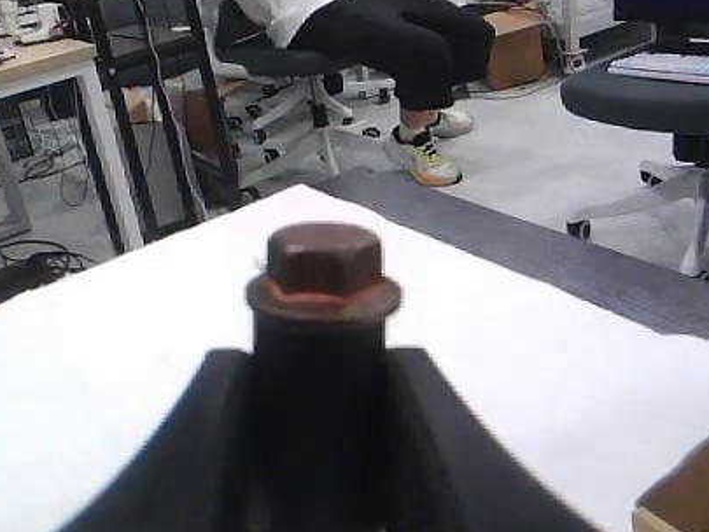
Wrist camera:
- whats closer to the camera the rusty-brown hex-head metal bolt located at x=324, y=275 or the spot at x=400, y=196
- The rusty-brown hex-head metal bolt located at x=324, y=275 is in front.
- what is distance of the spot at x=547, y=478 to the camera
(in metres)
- It's about 0.45m away.
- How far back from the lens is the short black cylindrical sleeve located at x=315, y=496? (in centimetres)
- The depth is 11cm.
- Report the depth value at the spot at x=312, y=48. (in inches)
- Depth: 97in.
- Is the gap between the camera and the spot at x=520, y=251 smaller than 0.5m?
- No.
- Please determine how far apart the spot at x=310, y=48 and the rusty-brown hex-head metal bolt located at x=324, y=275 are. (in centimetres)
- ~244cm
